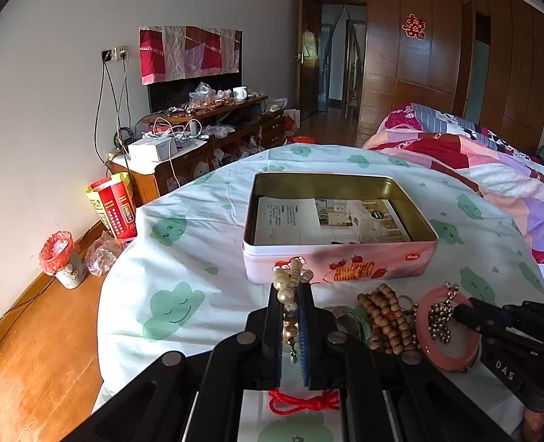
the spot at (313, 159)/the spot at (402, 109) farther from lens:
spot at (402, 109)
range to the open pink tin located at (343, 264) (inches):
8.4
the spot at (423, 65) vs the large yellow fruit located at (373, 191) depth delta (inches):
Large yellow fruit not visible
